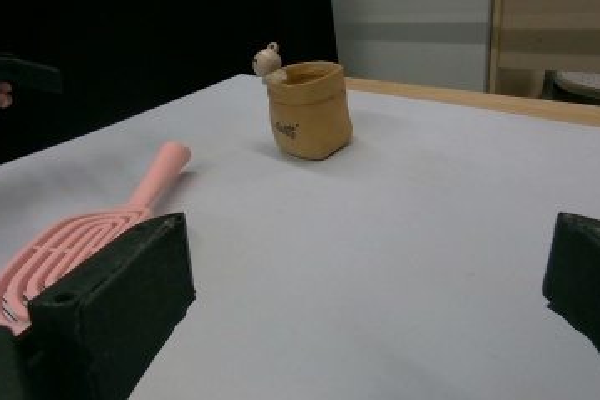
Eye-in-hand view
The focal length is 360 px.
[INFO] the tan cup physical width: 72 mm
